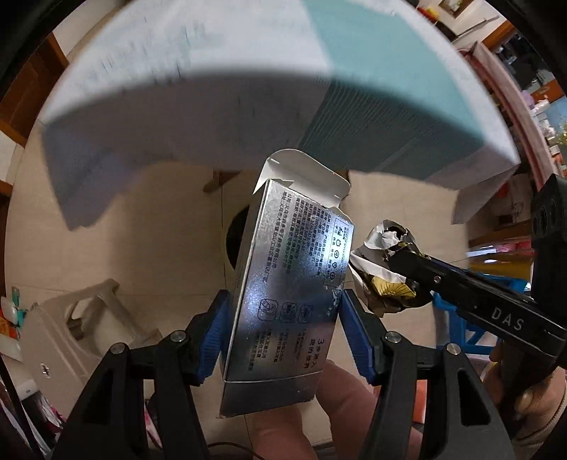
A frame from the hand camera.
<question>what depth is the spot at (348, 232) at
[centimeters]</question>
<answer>Depth: 10.7cm.</answer>
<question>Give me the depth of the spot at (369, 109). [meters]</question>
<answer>Roughly 0.141m from the viewpoint.</answer>
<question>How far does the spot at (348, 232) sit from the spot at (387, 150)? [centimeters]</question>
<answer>roughly 15.9cm</answer>
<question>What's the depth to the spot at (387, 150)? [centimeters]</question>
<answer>Depth: 20.5cm.</answer>
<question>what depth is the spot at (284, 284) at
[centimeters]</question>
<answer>I'd say 9.0cm.</answer>
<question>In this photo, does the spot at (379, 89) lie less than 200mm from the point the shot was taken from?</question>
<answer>Yes</answer>
